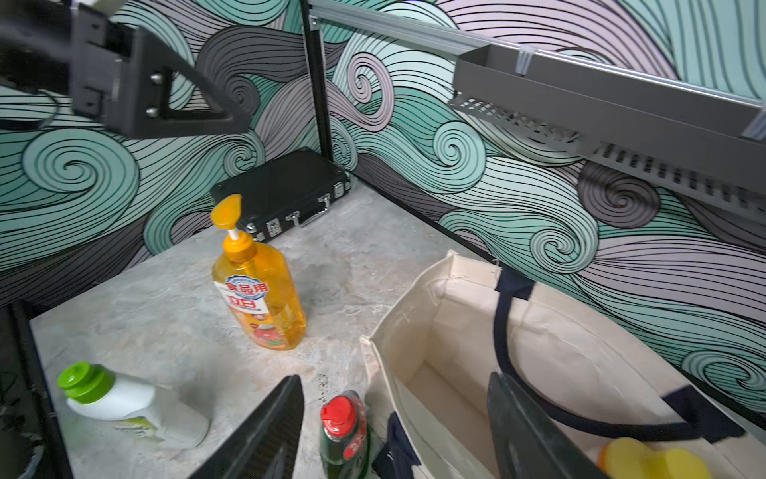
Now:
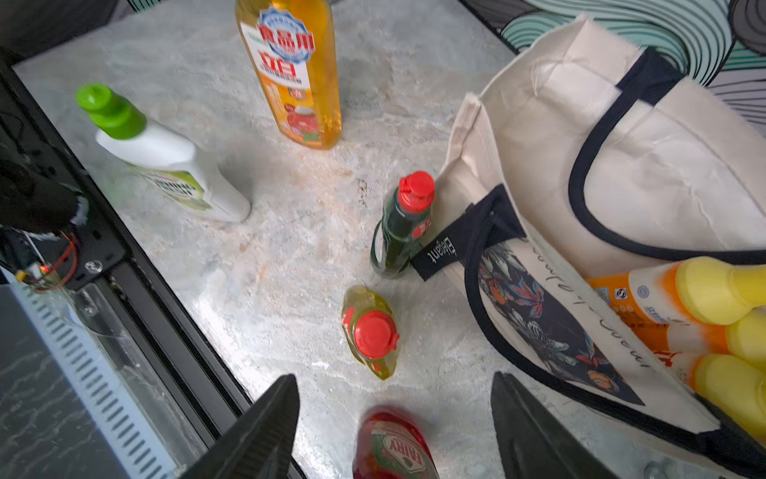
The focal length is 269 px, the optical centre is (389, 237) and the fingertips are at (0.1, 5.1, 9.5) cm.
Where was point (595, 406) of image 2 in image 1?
out of view
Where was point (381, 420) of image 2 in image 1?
out of view
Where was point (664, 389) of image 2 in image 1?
out of view
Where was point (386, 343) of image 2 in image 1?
out of view
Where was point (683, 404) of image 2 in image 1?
out of view
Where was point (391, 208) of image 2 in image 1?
[321, 432]
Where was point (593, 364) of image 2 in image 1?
out of view
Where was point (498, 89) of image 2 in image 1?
[405, 307]
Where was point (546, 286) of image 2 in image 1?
out of view
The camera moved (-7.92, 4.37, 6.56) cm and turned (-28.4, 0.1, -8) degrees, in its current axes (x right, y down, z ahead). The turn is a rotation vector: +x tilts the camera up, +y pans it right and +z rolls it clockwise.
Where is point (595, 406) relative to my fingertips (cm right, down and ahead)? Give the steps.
Same point in image 1: out of view, so can't triangulate
Estimated depth ≈ 22.4 cm
Right of the camera ≈ 17.1 cm
Down from the camera ≈ 13.2 cm
From the fingertips = (right, down, depth) - fingertips = (17.1, 13.2, 22.4) - (0.1, 5.1, 9.5) = (17.0, 8.1, 12.9) cm
Between the fingers? no
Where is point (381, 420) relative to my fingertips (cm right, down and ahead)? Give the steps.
Same point in image 1: out of view, so can't triangulate
Estimated depth ≈ 31.1 cm
Right of the camera ≈ -1.0 cm
Down from the camera ≈ 19.8 cm
From the fingertips = (right, down, depth) - fingertips = (-1.0, 19.8, 31.1) - (0.1, 5.1, 9.5) = (-1.1, 14.7, 21.6) cm
Between the fingers? no
